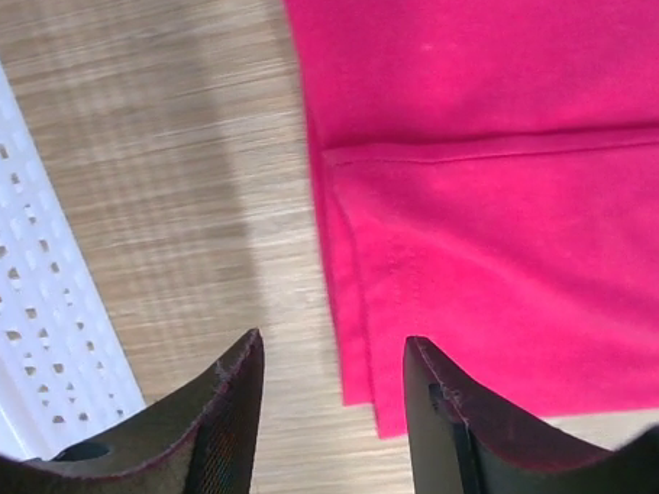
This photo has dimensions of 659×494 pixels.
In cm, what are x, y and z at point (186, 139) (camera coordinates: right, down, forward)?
(-5.1, -3.8, 20.7)

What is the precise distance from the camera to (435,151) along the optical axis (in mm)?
200

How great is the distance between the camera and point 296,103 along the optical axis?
0.650ft

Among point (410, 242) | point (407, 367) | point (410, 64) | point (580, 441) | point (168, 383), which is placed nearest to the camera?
point (580, 441)

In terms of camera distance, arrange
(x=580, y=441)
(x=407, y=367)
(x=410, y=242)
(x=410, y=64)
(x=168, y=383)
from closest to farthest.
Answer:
(x=580, y=441)
(x=407, y=367)
(x=410, y=64)
(x=410, y=242)
(x=168, y=383)

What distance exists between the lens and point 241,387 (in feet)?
0.354

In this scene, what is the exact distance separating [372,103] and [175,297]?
11.3 centimetres

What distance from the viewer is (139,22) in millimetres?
192

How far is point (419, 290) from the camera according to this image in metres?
0.224

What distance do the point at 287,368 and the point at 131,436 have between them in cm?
16.9

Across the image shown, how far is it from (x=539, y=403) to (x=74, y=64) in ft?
0.739

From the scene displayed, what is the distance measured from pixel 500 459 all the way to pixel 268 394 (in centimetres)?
20.0

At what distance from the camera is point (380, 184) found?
0.207m

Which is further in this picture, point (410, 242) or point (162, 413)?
point (410, 242)

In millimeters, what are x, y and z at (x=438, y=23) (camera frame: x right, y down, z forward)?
(35, -71, 183)

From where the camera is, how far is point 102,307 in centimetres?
23.5

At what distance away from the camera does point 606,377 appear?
0.763 ft

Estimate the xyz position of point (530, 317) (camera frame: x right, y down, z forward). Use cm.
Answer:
(8.1, 2.9, 22.4)

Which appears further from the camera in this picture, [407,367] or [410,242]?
[410,242]

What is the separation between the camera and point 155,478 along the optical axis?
0.060m

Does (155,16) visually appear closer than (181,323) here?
Yes

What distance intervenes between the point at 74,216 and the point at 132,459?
17.6cm

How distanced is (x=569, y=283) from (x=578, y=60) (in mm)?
82
